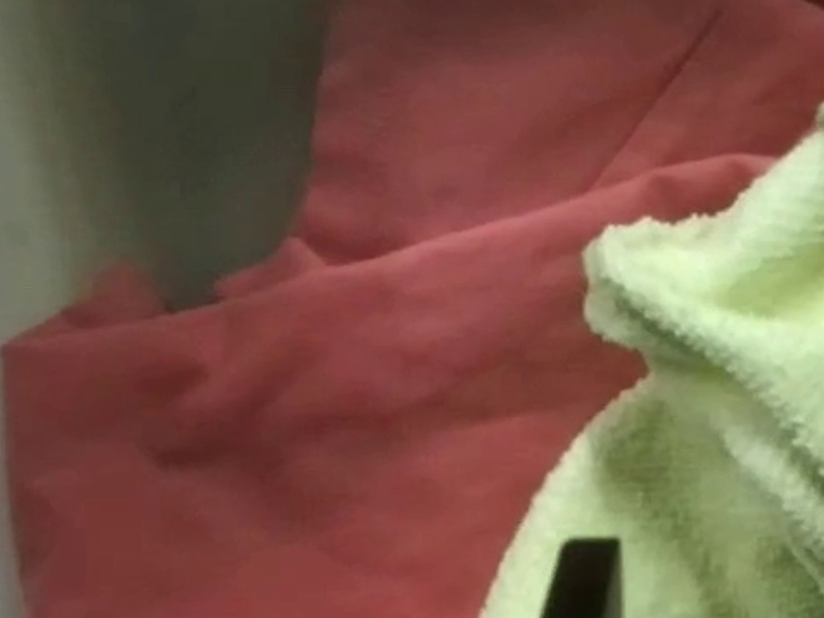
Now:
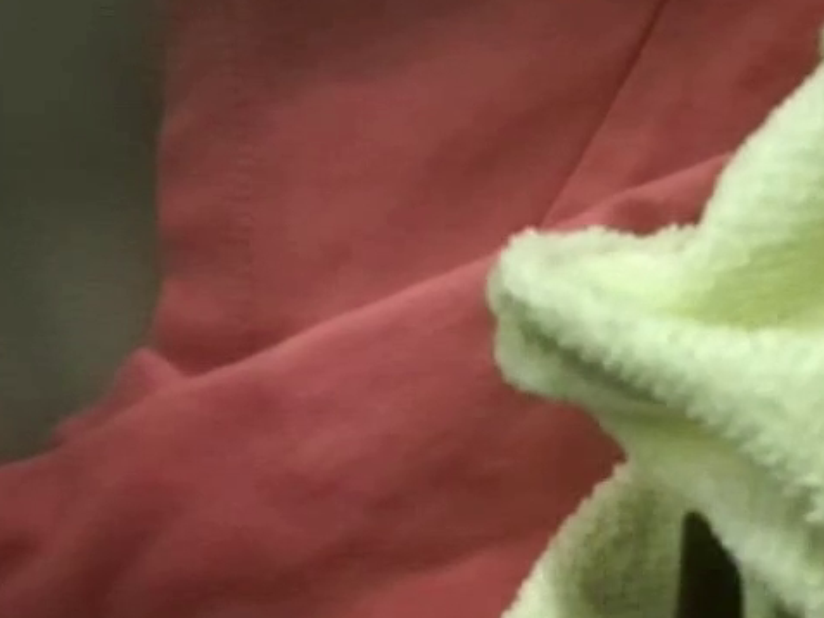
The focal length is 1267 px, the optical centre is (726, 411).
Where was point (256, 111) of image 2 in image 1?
[395, 75]
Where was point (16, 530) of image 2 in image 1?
[197, 361]
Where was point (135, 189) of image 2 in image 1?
[289, 109]
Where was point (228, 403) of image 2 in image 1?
[358, 290]
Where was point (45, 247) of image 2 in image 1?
[216, 144]
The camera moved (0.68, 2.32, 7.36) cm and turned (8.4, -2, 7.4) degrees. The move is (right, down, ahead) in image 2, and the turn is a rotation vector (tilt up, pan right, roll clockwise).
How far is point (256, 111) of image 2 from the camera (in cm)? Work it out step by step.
Same point in image 1: (395, 75)
Lens distortion: small
Corrected for the turn = (395, 75) rotated by (-8.4, 2, -7.4) degrees = (422, 310)
Disparity in y = 310 - 111 = 199 px
Pixels from centre = 310 - 411 = -101 px
Depth = (focal length · move down - pixels from centre · move ahead) / disparity = (1267 · 2.32 - (-101) · 7.36) / 199 = (2939.44 - (-743.36)) / 199 = 3682.8 / 199 = 18.5 cm
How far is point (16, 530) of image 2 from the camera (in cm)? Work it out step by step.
Same point in image 1: (197, 361)
Lens distortion: small
Corrected for the turn = (197, 361) rotated by (-8.4, 2, -7.4) degrees = (254, 612)
Disparity in x = 254 - 16 = 238 px
Pixels from centre = 254 - 726 = -472 px
Depth = (focal length · move right - pixels from centre · move ahead) / disparity = (1267 · 0.68 - (-472) · 7.36) / 238 = (861.56 - (-3473.92)) / 238 = 4335.48 / 238 = 18.2 cm
